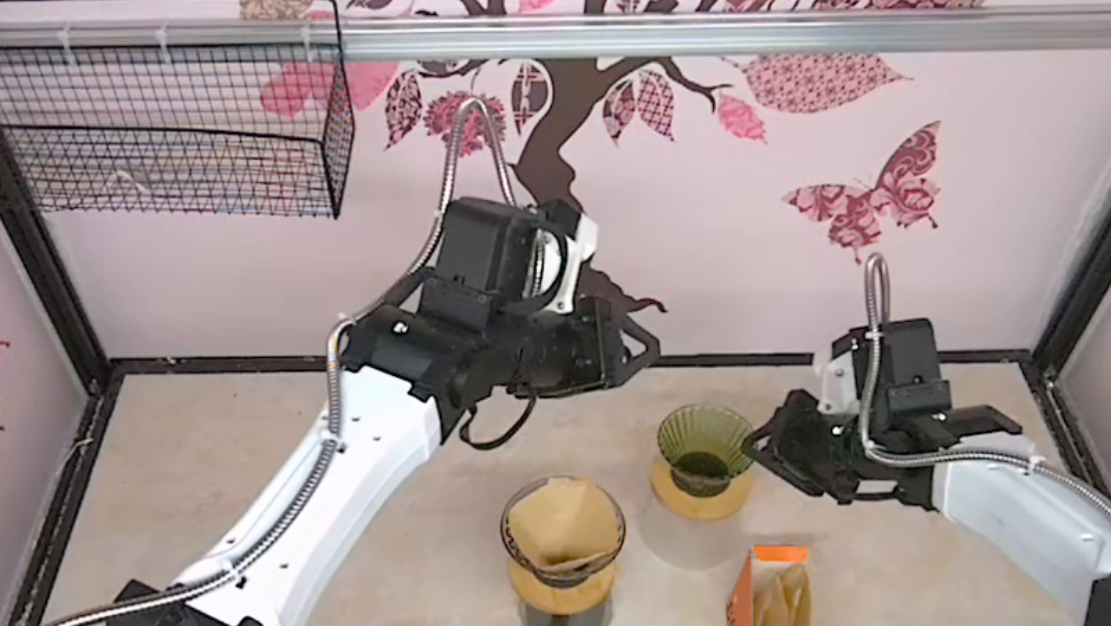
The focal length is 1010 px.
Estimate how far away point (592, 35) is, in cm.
94.8
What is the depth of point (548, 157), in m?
1.079
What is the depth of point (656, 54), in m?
0.991
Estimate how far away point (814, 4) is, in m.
0.950
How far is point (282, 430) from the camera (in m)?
1.177
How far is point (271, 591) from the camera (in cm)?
51.8
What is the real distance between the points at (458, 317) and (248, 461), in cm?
56.1
